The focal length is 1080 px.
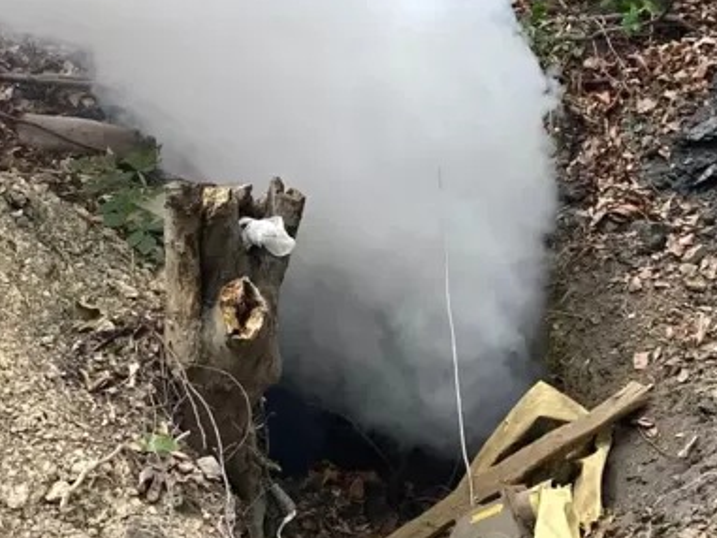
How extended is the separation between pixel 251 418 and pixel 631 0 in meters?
2.93

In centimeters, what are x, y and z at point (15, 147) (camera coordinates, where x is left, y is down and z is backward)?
(122, -43, -388)

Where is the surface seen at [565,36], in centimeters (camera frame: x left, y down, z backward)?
(-98, -110, -507)

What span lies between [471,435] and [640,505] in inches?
45.9

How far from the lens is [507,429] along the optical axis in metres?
4.03

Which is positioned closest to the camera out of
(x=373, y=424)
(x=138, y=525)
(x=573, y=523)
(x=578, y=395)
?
(x=138, y=525)

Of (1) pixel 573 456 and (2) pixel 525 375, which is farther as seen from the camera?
(2) pixel 525 375

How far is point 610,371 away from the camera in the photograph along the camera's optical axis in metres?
4.02

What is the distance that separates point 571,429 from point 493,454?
36cm

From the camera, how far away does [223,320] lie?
9.68 feet

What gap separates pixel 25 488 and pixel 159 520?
13.8 inches

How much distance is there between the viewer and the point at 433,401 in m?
4.61

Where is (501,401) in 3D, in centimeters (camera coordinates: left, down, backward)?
(-61, 56, -453)

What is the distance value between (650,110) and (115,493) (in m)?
2.95

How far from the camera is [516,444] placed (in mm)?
4001

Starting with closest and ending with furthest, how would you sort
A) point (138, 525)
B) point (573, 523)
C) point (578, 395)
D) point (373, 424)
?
point (138, 525) → point (573, 523) → point (578, 395) → point (373, 424)

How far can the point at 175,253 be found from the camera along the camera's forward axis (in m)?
2.95

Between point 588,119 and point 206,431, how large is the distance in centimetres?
246

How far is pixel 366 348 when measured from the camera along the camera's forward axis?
4631mm

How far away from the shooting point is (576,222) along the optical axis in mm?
4536

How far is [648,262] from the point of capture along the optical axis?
4.23 m
